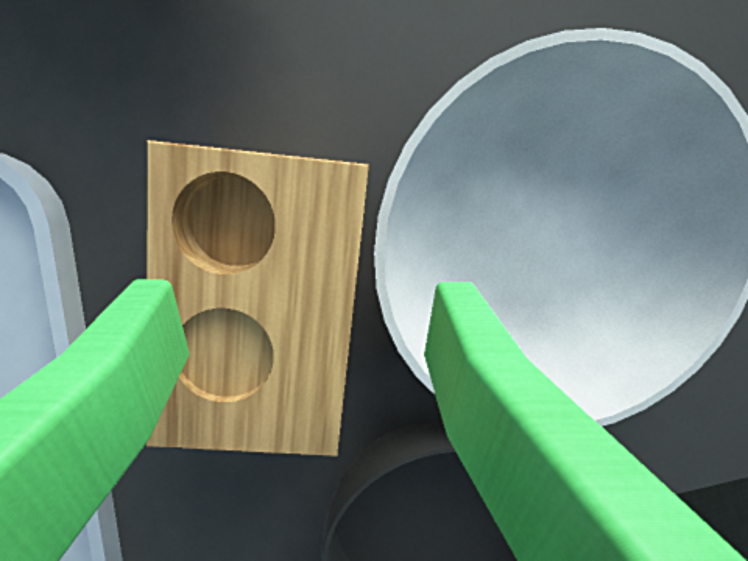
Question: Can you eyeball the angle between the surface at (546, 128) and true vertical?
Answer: 56°

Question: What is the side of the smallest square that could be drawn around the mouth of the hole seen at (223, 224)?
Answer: 27 mm

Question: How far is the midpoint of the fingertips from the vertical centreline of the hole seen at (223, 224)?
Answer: 29 mm

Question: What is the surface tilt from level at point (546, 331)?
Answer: 28°

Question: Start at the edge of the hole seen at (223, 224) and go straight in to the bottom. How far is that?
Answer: 15 mm

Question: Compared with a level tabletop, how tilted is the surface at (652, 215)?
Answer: 39°

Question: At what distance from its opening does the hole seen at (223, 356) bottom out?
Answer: 3 mm

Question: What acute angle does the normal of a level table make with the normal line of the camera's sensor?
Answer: 14°

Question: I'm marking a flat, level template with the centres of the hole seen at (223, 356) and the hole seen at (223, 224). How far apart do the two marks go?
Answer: 37 mm

